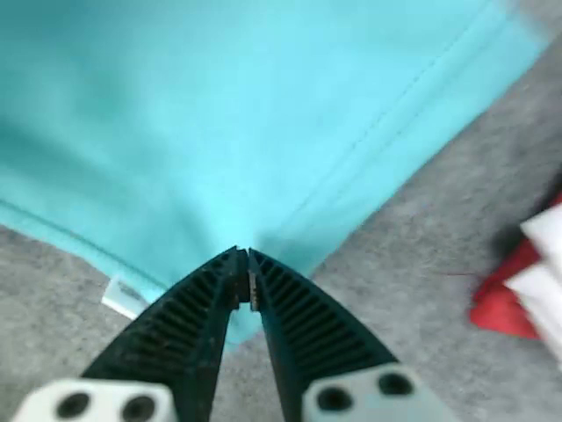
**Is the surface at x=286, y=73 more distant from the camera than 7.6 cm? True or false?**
True.

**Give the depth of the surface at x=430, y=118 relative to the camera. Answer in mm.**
137 mm from the camera.

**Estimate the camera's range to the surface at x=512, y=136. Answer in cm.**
Estimated at 14.6 cm.

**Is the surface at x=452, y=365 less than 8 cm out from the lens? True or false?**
False.

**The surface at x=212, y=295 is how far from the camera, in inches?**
It's about 4.2 in away.

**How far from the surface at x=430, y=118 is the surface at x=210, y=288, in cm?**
roughly 9.3 cm

